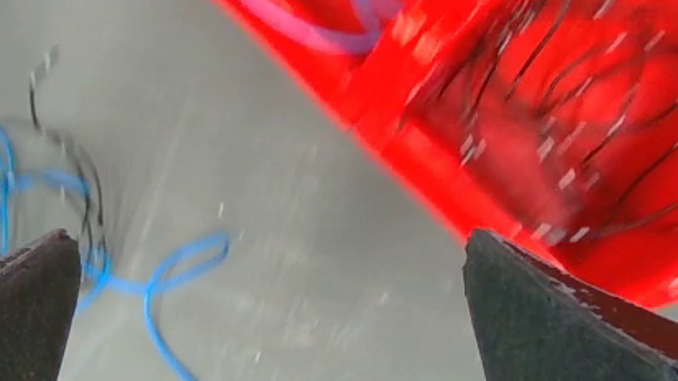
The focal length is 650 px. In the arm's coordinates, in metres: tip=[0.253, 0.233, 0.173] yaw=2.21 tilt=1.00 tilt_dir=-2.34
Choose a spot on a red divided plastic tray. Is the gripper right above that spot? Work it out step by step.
Red divided plastic tray: at (621, 128)
Where the gripper would land: (354, 232)
Offset right in the picture ≈ 0.118 m
Offset up in the picture ≈ 0.046 m
Picture right, in the arm's axes = (cos(yaw), sin(yaw)) = (cos(2.21), sin(2.21)) = (-0.597, 0.803)
Picture up, in the arm's axes = (-sin(yaw), cos(yaw)) = (-0.803, -0.597)
Move = offset right × picture right + offset up × picture up = 0.118 × (-0.597, 0.803) + 0.046 × (-0.803, -0.597) = (-0.107, 0.067) m
Goal = tip + move = (0.253, 0.233) + (-0.107, 0.067) = (0.146, 0.300) m
Distance to move = √((-0.107)² + 0.067²) = 0.126 m
Lined up (within 0.02 m)? 0.126 ≥ 0.02, so no
